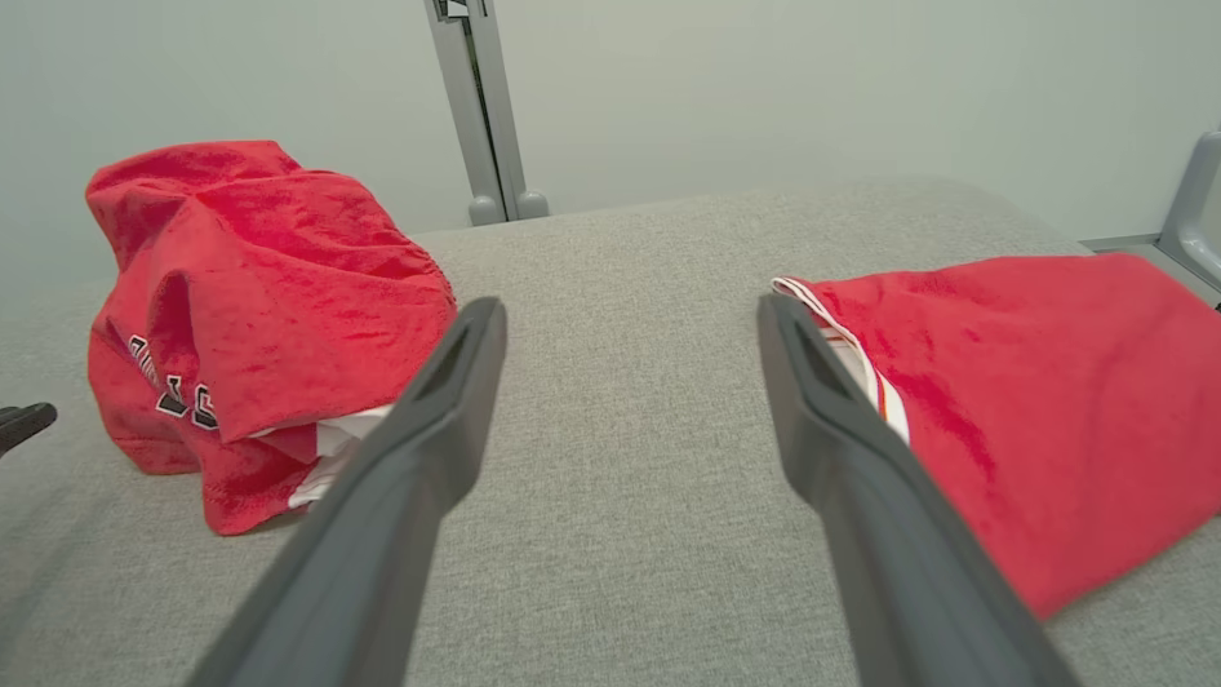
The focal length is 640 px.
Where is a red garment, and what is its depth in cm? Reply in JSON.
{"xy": [278, 313], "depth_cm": 26.6}
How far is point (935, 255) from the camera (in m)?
0.421
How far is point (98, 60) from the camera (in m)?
0.730
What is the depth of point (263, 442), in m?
0.280
